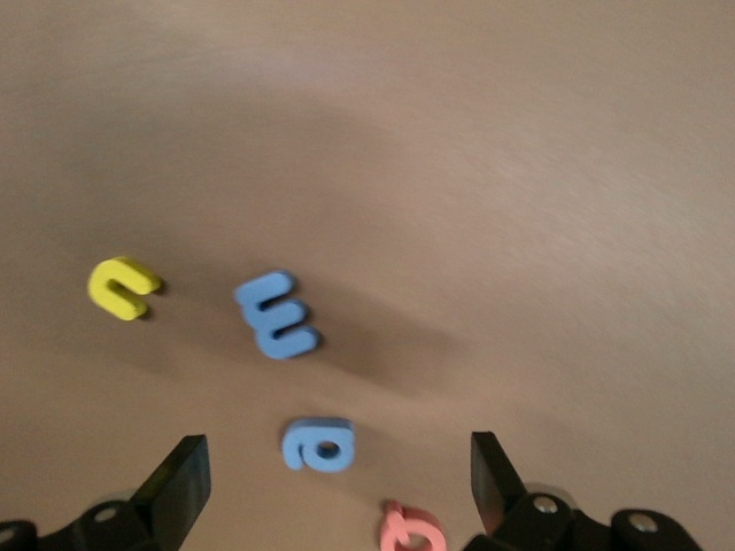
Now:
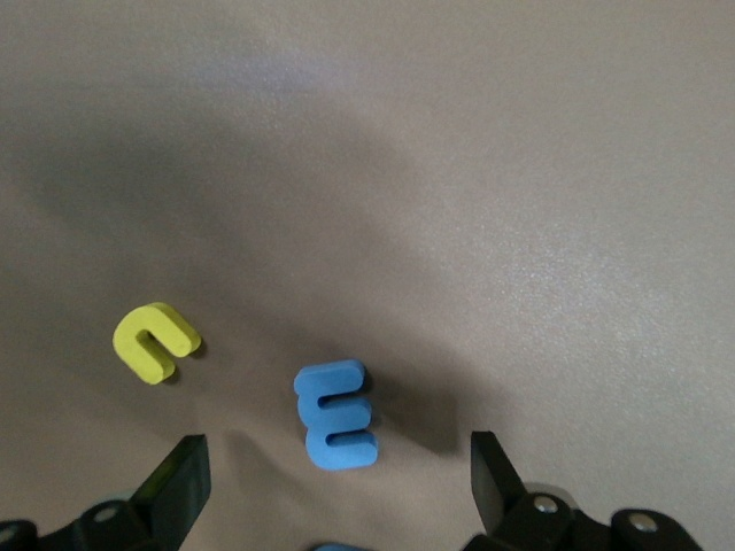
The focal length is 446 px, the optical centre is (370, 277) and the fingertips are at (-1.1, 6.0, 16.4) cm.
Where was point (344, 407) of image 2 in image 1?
[280, 308]
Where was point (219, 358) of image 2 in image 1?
[179, 292]
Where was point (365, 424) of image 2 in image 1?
[301, 318]
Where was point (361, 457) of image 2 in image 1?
[302, 343]
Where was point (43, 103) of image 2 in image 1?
out of view
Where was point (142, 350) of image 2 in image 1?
[115, 295]
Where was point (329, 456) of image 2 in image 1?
[276, 348]
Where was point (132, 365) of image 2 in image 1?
[108, 308]
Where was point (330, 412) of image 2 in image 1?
[269, 313]
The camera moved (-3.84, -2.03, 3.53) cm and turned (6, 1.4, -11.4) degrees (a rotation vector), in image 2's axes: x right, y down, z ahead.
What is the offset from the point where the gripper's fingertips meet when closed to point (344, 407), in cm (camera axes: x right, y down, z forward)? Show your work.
In image 1: (280, 308)
Lens distortion: small
With the camera's turn undone = (280, 308) rotated by (-6, -1.4, 11.4) degrees = (259, 336)
Parallax in x = 259 - 344 = -85 px
Pixels from centre = 259 - 370 = -111 px
Depth = (focal length · move right - pixels from centre · move ahead) / parallax = (446 · (-3.84) - (-111) · 3.53) / (-85) = (-1712.64 - (-391.83)) / (-85) = -1320.81 / (-85) = 15.5 cm
Right of the camera = (x - centre x) · depth / focal length = (344 - 370) · 15.5 / 446 = -0.9 cm
Down from the camera = (y - centre y) · depth / focal length = (407 - 277) · 15.5 / 446 = 4.5 cm
From the fingertips = (right, down, depth) - fingertips = (-0.9, 4.5, 15.5) - (-1.1, 6.0, 16.4) = (0.2, -1.5, -0.9) cm
Is that point where the fingertips would close? maybe
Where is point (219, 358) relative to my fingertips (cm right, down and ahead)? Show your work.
In image 1: (179, 292)
Lens distortion: small
With the camera's turn undone = (179, 292) rotated by (-6, -1.4, 11.4) degrees = (161, 299)
Parallax in y = 299 - 358 = -59 px
Pixels from centre = 299 - 277 = 22 px
Depth = (focal length · move down - pixels from centre · move ahead) / parallax = (446 · (-2.03) - 22 · 3.53) / (-59) = (-905.38 - 77.66) / (-59) = -983.04 / (-59) = 16.7 cm
Right of the camera = (x - centre x) · depth / focal length = (219 - 370) · 16.7 / 446 = -5.7 cm
Down from the camera = (y - centre y) · depth / focal length = (358 - 277) · 16.7 / 446 = 3.0 cm
From the fingertips = (right, down, depth) - fingertips = (-5.7, 3.0, 16.7) - (-1.1, 6.0, 16.4) = (-4.6, -3.0, 0.3) cm
Is that point where the fingertips would close? no
